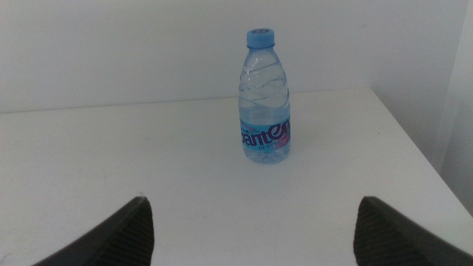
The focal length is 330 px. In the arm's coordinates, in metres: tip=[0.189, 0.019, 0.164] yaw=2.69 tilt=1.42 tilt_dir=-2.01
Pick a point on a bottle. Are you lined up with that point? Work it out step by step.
Bottle: pixel (264, 100)
Spot straight below the gripper: below the picture
Error right in the picture ~ 0.020 m
Error up in the picture ~ 0.274 m
Picture right, in the arm's axes = (cos(yaw), sin(yaw)) = (cos(2.69), sin(2.69)) = (-0.900, 0.436)
Picture up, in the arm's axes = (-sin(yaw), cos(yaw)) = (-0.436, -0.900)
Move = error right * picture right + error up * picture up = 0.020 * (-0.900, 0.436) + 0.274 * (-0.436, -0.900) = (-0.137, -0.238) m
Target = tip + move = (0.189, 0.019) + (-0.137, -0.238) = (0.052, -0.219) m
Distance to move = sqrt((-0.137)**2 + (-0.238)**2) = 0.275 m
Lined up (within 0.02 m)? 0.275 >= 0.02, so no
